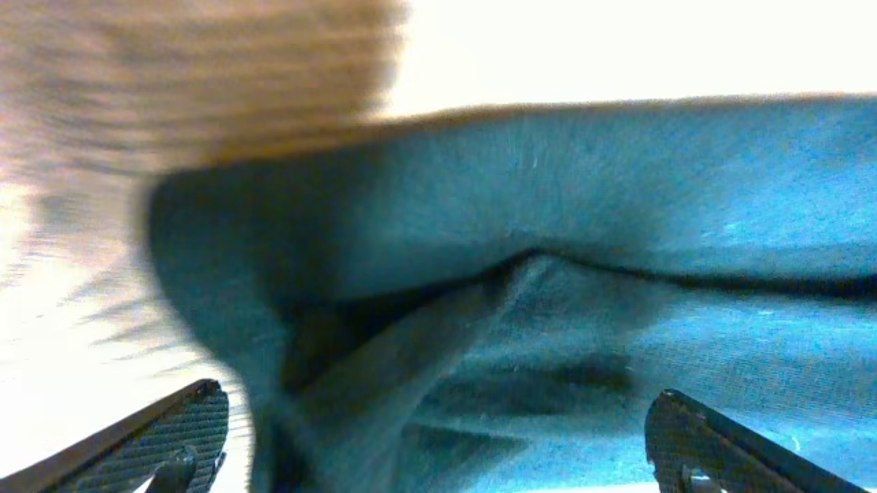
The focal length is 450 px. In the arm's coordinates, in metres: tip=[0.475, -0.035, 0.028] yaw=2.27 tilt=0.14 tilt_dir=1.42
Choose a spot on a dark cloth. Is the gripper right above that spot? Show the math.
Dark cloth: pixel (455, 285)
Where the gripper would land: (426, 308)
Error right in the image ≈ 0.007 m
Error up in the image ≈ 0.006 m
Image right, in the arm's axes = (cos(yaw), sin(yaw)) = (cos(2.27), sin(2.27)) = (-0.644, 0.765)
Image up, in the arm's axes = (-sin(yaw), cos(yaw)) = (-0.765, -0.644)
Move = error right × image right + error up × image up = 0.007 × (-0.644, 0.765) + 0.006 × (-0.765, -0.644) = (-0.009, 0.001) m
Target = tip + move = (0.475, -0.035) + (-0.009, 0.001) = (0.466, -0.034) m
Distance to move = √((-0.009)² + 0.001²) = 0.009 m
Lined up (within 0.02 m)? 0.009 < 0.02, so yes
